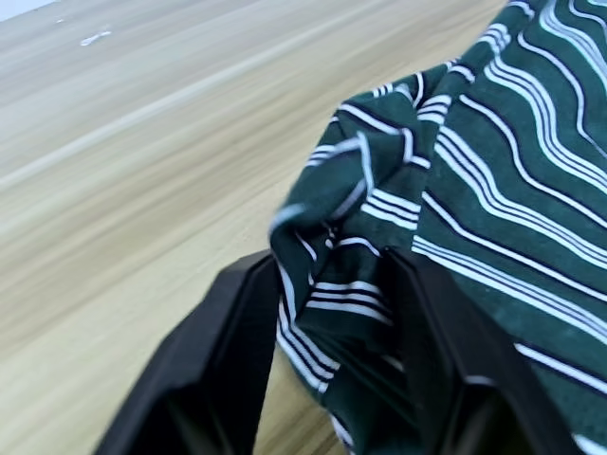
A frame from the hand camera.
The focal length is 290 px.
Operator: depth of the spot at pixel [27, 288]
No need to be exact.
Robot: 14 cm.
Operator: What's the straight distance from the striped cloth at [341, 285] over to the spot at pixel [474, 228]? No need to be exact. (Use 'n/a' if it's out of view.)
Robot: 6 cm.
